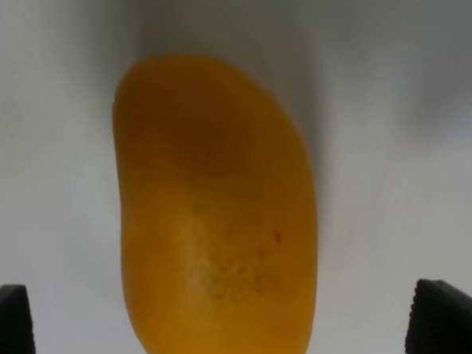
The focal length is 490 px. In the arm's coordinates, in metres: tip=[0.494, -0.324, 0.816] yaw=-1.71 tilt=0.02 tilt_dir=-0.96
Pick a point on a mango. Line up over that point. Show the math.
Mango: at (216, 216)
Spot straight below the gripper: (226, 301)
Error right in the image ≈ -0.002 m
Error up in the image ≈ 0.023 m
Image right, in the arm's axes = (cos(yaw), sin(yaw)) = (cos(-1.71), sin(-1.71)) = (-0.139, -0.990)
Image up, in the arm's axes = (-sin(yaw), cos(yaw)) = (0.990, -0.139)
Move = error right × image right + error up × image up = -0.002 × (-0.139, -0.990) + 0.023 × (0.990, -0.139) = (0.023, -0.001) m
Goal = tip + move = (0.494, -0.324) + (0.023, -0.001) = (0.517, -0.325) m
Length of the move = √(0.023² + (-0.001)²) = 0.023 m
Lined up to begin with (within 0.02 m)? 0.023 ≥ 0.02, so no
